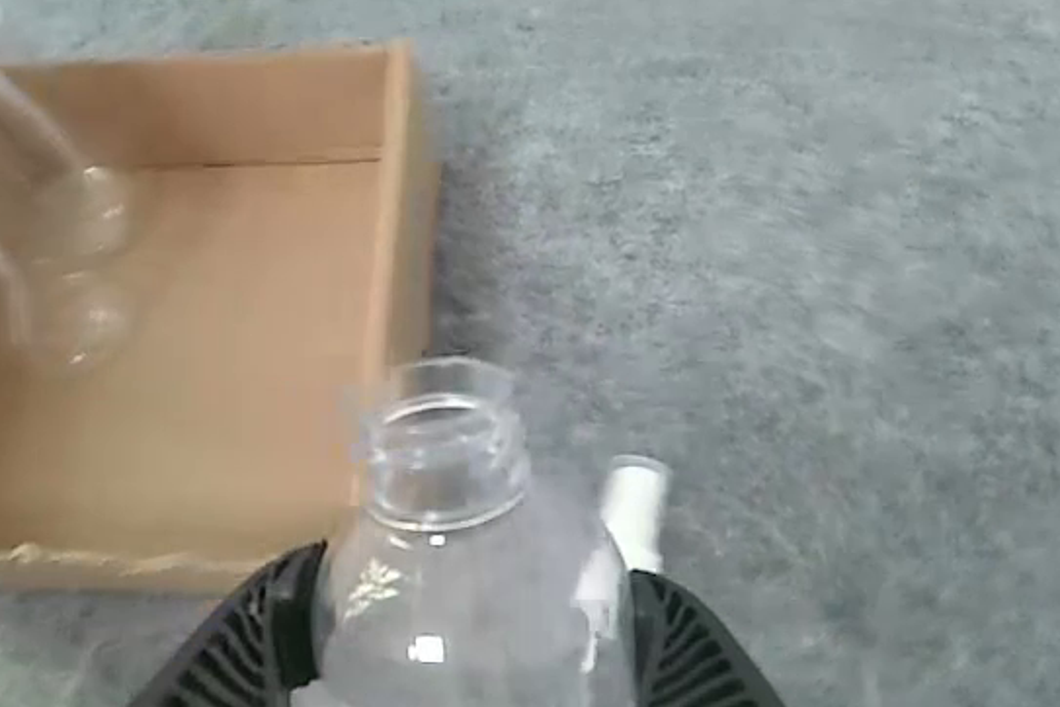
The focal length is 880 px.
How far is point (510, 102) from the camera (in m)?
0.334
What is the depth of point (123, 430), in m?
0.293
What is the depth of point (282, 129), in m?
0.310
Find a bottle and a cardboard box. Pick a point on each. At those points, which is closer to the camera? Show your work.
Bottle: at (473, 608), depth ≈ 11.4 cm
Cardboard box: at (168, 467), depth ≈ 28.6 cm
Depths: 11.4 < 28.6
Answer: bottle
